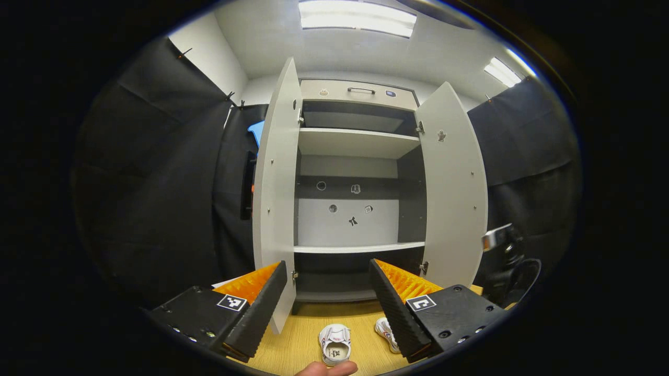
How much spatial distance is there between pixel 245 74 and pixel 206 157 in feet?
5.040

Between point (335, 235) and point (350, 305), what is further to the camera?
point (335, 235)

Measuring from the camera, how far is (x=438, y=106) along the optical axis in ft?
1.280

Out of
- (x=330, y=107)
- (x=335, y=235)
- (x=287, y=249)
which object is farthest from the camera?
(x=335, y=235)

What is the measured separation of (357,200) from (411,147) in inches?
14.14

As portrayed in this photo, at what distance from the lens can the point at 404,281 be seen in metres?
0.095

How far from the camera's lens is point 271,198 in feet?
0.930

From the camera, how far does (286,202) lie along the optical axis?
1.293 ft

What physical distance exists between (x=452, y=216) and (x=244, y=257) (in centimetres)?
101.9

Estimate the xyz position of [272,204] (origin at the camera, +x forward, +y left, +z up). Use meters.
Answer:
(0.290, 0.111, -0.033)

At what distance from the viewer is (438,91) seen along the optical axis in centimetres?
36.6

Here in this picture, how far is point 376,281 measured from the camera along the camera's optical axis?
117mm

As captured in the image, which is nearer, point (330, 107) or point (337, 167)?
point (330, 107)

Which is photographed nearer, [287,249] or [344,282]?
[287,249]

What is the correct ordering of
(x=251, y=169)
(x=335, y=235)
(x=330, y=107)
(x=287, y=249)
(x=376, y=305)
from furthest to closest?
(x=335, y=235) → (x=330, y=107) → (x=376, y=305) → (x=287, y=249) → (x=251, y=169)

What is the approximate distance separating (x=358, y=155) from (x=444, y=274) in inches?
26.07

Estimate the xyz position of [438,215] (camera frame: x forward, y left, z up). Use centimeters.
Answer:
(42.7, -31.7, -9.0)

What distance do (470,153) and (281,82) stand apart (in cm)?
46.9

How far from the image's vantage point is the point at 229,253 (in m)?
0.783

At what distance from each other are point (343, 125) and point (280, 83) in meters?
0.514

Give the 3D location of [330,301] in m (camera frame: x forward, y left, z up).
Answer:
(0.398, 0.008, -0.387)

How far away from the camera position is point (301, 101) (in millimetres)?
545

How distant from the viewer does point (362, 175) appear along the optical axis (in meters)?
0.771
